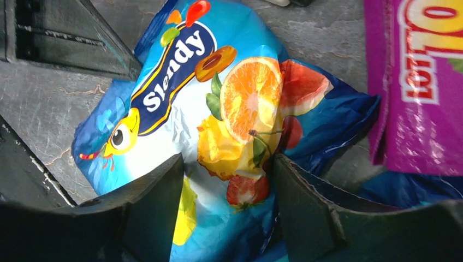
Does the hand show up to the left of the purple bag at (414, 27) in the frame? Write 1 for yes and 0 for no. 1
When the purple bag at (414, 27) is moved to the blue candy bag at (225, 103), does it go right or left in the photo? left
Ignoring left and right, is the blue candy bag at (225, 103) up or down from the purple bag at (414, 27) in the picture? down
